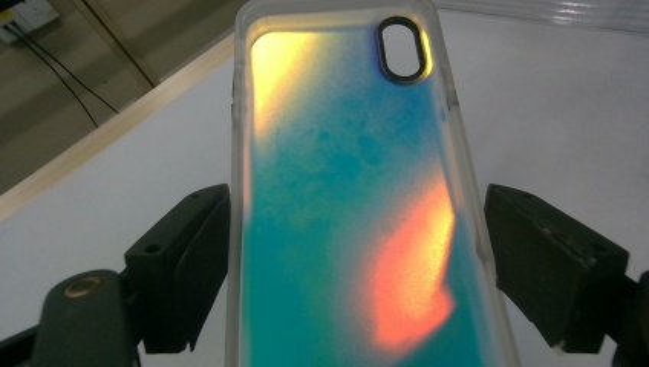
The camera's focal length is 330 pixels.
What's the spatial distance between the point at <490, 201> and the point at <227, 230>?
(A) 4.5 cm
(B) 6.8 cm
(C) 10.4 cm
(B)

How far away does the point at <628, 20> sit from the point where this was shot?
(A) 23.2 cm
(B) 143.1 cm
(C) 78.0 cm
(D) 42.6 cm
(A)

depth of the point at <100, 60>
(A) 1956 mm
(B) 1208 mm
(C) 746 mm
(B)

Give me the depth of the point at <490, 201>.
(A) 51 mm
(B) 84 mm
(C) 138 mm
(B)

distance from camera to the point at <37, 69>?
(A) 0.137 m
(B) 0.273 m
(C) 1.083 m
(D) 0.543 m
(C)

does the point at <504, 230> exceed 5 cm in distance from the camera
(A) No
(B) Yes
(B)

